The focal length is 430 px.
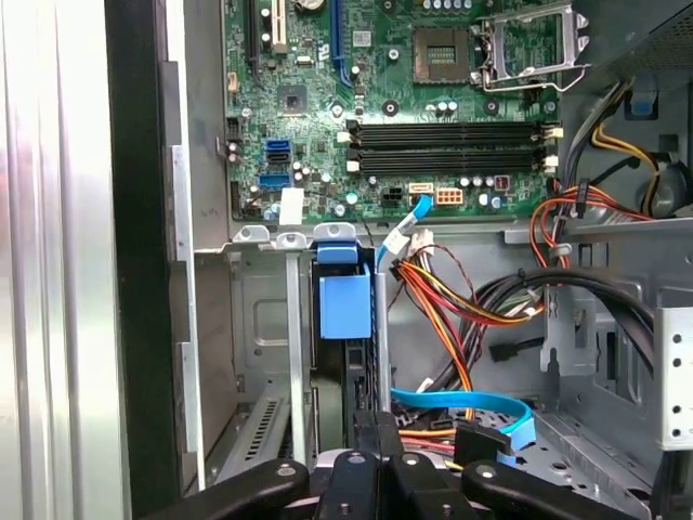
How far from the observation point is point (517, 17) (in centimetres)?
30.3

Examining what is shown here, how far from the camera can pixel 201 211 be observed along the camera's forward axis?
0.27 m

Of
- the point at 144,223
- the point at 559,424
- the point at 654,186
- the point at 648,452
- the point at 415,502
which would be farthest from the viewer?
the point at 559,424

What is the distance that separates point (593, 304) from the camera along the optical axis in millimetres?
282

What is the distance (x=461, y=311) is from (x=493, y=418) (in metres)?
0.11

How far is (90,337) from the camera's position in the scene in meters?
0.34

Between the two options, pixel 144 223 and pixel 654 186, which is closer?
pixel 144 223

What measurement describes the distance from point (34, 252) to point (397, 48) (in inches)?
12.67

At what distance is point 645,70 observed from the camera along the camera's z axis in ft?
0.94

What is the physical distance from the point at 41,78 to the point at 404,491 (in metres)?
0.39

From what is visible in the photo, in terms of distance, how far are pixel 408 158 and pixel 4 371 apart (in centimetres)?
35.6

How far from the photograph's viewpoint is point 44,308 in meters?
0.34

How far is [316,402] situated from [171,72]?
14.6 centimetres

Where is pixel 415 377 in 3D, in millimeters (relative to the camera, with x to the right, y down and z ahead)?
(54, 89, 340)

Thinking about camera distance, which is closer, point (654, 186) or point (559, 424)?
point (654, 186)

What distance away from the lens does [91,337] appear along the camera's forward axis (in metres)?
0.34

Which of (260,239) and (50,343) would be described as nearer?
(260,239)

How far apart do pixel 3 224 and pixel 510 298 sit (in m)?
0.39

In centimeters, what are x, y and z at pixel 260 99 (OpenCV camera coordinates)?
(-6.3, -12.2, 31.3)

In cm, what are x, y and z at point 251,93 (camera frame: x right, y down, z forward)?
(-7.0, -12.6, 31.3)

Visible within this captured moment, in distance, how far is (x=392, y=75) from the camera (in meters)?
0.32

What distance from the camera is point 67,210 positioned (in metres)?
0.33

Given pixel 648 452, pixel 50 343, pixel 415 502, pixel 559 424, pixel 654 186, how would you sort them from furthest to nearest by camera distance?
pixel 50 343 → pixel 559 424 → pixel 654 186 → pixel 648 452 → pixel 415 502
